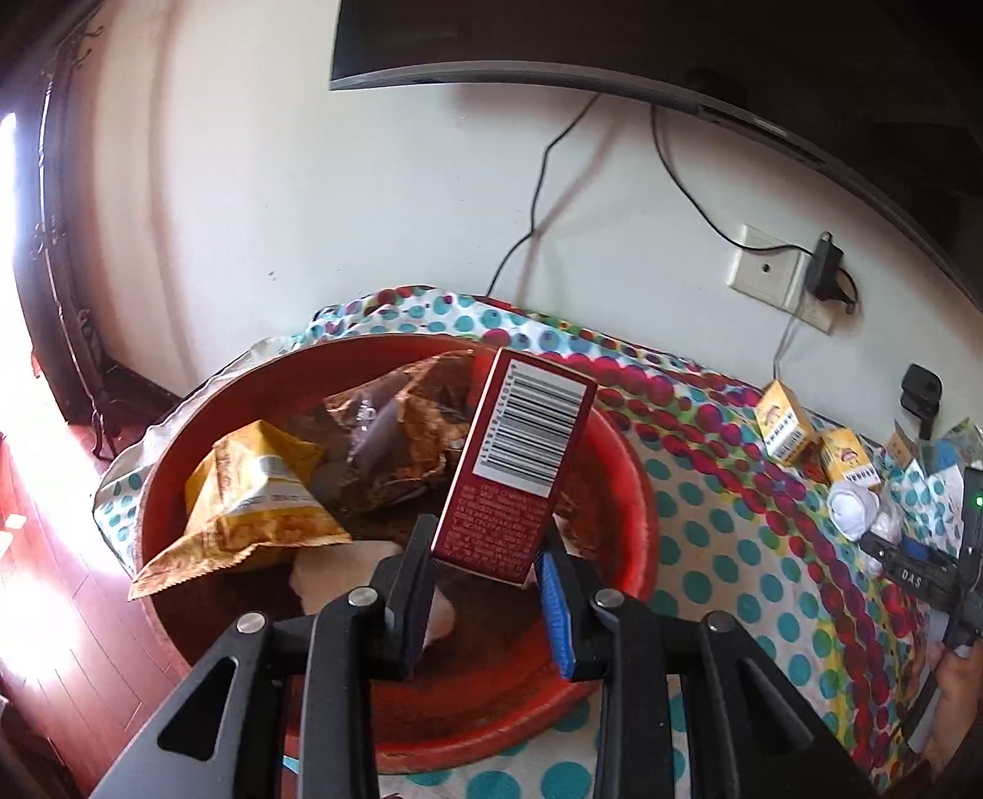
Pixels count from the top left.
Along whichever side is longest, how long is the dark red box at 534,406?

2 in

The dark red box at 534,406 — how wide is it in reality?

1 in

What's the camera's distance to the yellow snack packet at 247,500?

6 in

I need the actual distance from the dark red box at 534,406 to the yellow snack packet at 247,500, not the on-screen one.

5 in

